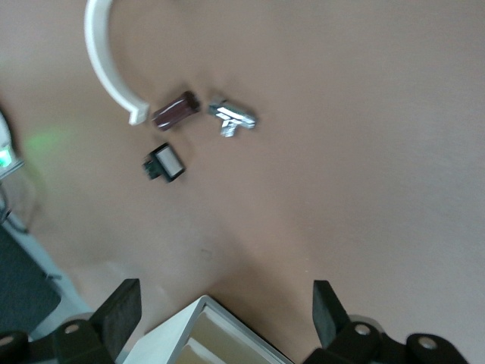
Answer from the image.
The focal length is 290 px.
Left or right: which way must the jaws travel to line up with the white curved plastic bracket? left
What is the depth gap between the gripper fingertips and the white curved plastic bracket, along the approach direction only? 20.6 centimeters
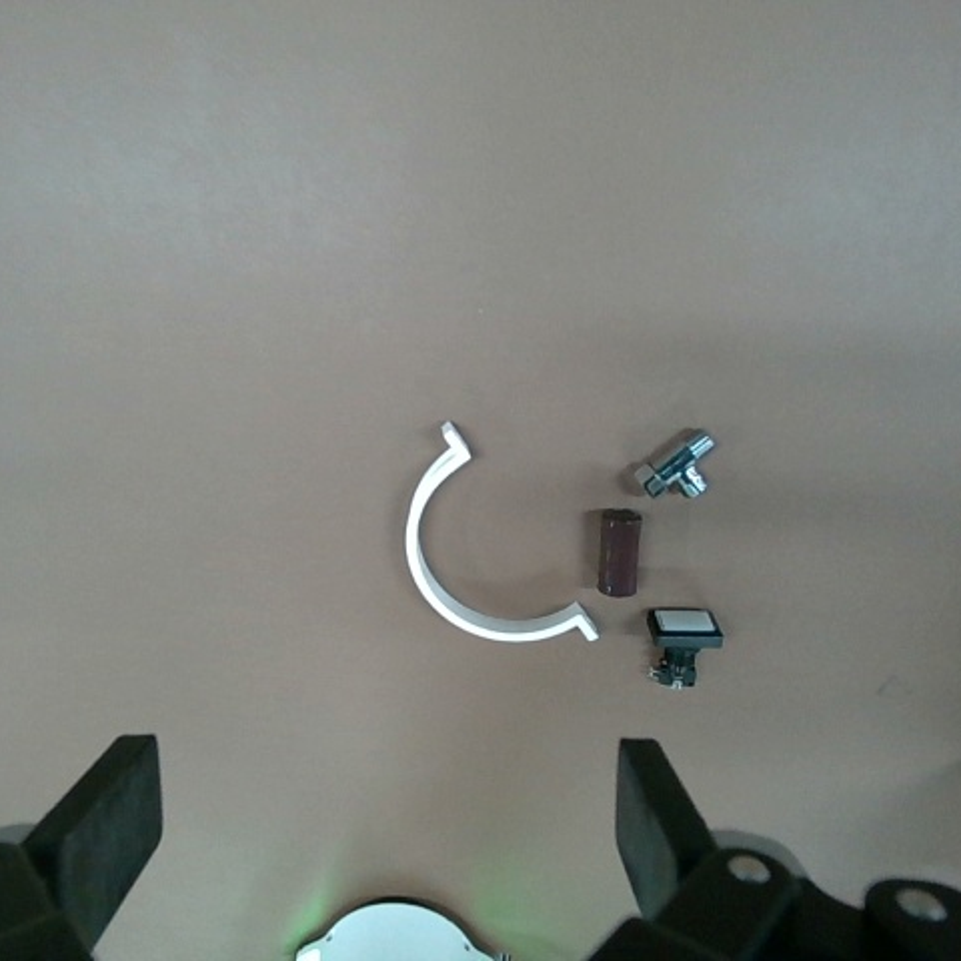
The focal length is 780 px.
Left or right: which way must the jaws travel to line up with the white curved plastic bracket @ (x=455, y=611)? right
What is the depth gap between the gripper fingertips and the white curved plastic bracket @ (x=455, y=611), along the approach direction only? 42.5 centimeters
